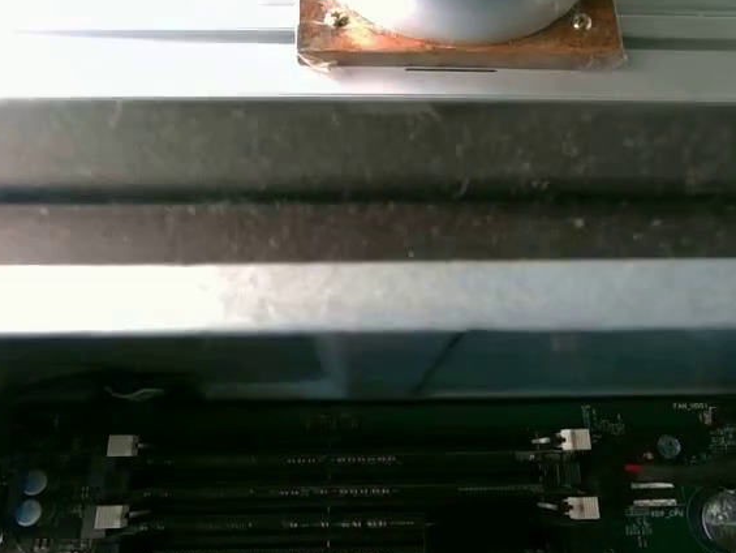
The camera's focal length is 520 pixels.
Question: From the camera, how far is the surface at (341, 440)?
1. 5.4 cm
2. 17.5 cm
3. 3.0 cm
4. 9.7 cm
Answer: 2. 17.5 cm

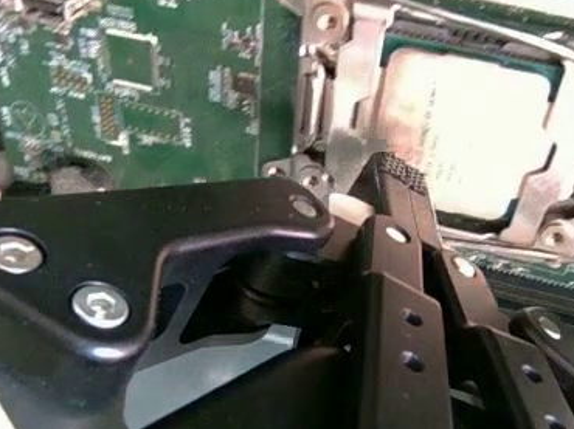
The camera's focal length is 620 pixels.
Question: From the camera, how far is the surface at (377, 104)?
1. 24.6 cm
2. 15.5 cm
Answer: 2. 15.5 cm

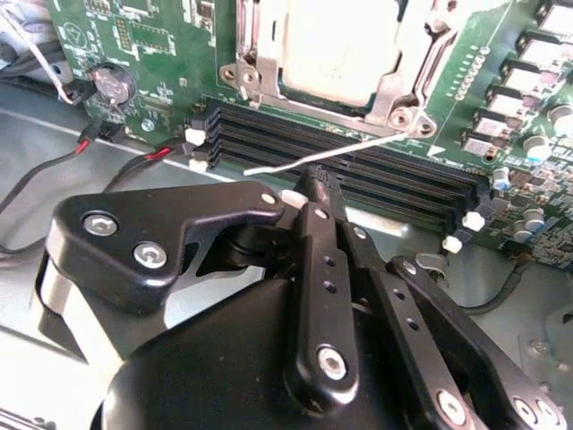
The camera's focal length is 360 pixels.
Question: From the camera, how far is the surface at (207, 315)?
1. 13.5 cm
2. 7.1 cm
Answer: 2. 7.1 cm

